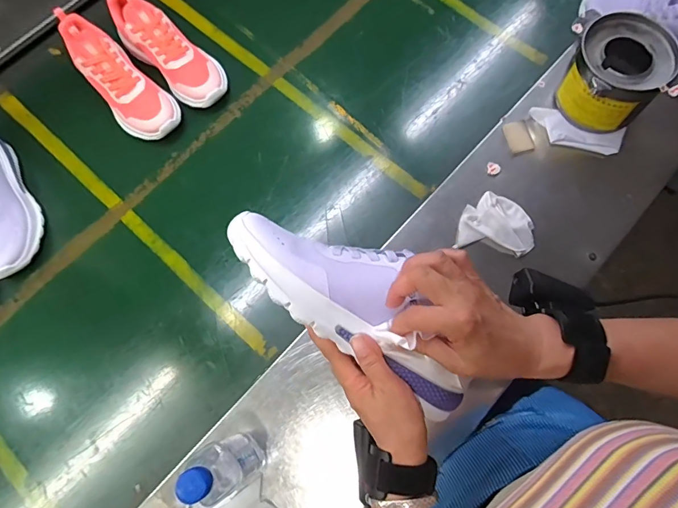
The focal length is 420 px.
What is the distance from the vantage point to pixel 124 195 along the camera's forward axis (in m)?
0.744

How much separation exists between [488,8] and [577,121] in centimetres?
30.5

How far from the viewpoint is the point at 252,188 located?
2.387 ft

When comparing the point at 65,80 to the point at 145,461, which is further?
the point at 65,80

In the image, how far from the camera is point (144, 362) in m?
0.668

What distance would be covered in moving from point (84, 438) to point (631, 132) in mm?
966

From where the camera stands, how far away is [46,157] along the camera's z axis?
0.786 metres

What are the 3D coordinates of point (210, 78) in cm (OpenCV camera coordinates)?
(-21.9, -30.3, 74.9)

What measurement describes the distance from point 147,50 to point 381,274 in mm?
627

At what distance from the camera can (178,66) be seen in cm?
73.6

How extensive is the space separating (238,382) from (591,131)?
0.683 metres

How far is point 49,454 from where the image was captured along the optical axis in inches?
25.01

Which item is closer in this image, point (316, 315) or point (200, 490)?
point (316, 315)

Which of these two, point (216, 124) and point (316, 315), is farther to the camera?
point (216, 124)

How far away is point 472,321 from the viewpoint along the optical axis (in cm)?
29.7

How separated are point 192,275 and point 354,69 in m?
0.468

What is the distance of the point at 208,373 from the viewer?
0.653 m

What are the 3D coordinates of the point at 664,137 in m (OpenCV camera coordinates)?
(0.541, -0.194, 0.654)

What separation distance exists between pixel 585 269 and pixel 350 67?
1.768 feet

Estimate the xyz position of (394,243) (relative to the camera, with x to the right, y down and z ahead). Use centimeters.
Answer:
(8.7, -1.6, 64.3)

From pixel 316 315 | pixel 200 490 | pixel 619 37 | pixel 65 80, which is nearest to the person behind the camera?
pixel 316 315

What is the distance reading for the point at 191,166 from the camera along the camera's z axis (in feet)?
2.464

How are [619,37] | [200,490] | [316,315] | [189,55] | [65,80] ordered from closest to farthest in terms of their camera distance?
[316,315]
[200,490]
[619,37]
[189,55]
[65,80]
